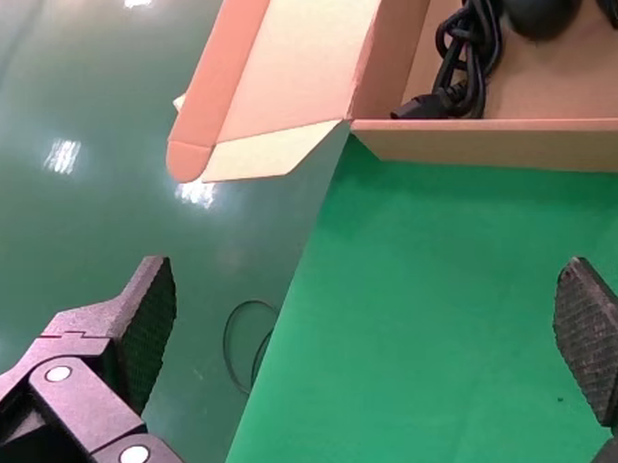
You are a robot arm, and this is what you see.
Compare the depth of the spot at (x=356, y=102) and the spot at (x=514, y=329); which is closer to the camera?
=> spot at (x=514, y=329)
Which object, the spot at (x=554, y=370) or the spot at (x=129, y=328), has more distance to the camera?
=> spot at (x=554, y=370)
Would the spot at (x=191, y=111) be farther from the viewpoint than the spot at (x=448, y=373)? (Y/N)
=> Y
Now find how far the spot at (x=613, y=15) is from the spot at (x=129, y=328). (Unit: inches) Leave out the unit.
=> 14.9
